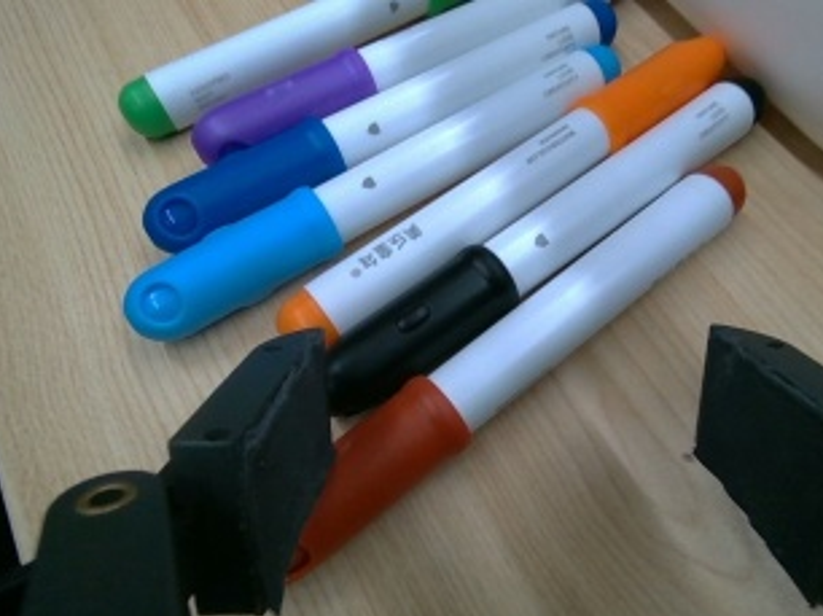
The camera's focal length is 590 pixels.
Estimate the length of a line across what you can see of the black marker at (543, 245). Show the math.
Physical size ≈ 1.4 cm
Endpoints: (523, 216), (558, 267)
Size in pixels = √((558 − 523)² + (267 − 216)²) = 62 px
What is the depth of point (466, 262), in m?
0.124
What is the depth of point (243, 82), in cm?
15.4
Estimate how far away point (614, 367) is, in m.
0.130
